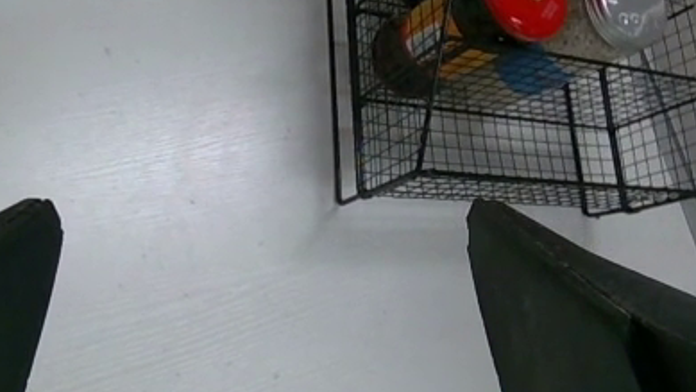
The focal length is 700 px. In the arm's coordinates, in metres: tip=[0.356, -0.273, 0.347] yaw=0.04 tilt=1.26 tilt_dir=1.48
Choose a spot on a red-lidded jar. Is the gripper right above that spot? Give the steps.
Red-lidded jar: at (509, 0)
Where the gripper would land: (84, 332)
Error right in the image ≈ 0.211 m
Error up in the image ≈ 0.184 m
Image right, in the arm's axes = (cos(yaw), sin(yaw)) = (cos(0.04), sin(0.04)) = (0.999, 0.040)
Image up, in the arm's axes = (-sin(yaw), cos(yaw)) = (-0.040, 0.999)
Move = error right * image right + error up * image up = 0.211 * (0.999, 0.040) + 0.184 * (-0.040, 0.999) = (0.203, 0.192) m
New position = tip + move = (0.356, -0.273) + (0.203, 0.192) = (0.559, -0.081) m
Length of the move = sqrt(0.203^2 + 0.192^2) = 0.279 m
Lined up (within 0.02 m)? 0.279 >= 0.02, so no
